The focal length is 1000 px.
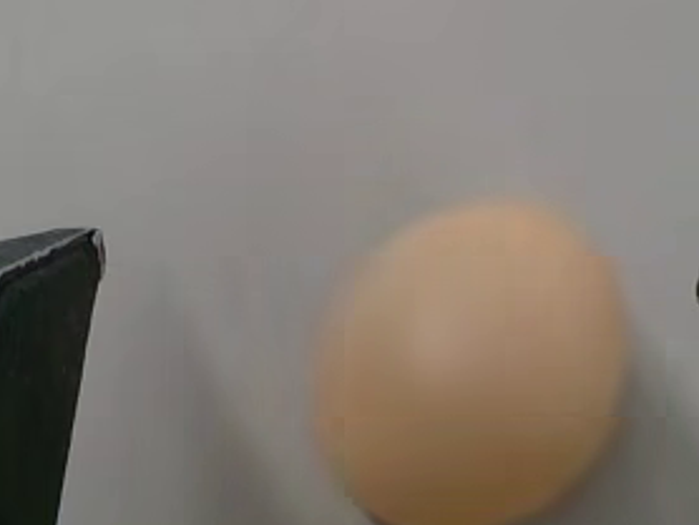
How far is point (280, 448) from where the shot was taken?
0.129m

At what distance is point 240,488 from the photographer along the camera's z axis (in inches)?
4.99

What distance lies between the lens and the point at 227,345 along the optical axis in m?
0.132

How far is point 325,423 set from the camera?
5.13 inches

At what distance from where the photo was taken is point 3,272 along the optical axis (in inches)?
2.97

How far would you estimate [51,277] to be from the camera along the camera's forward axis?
0.083 metres

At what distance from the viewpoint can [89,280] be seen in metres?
0.097
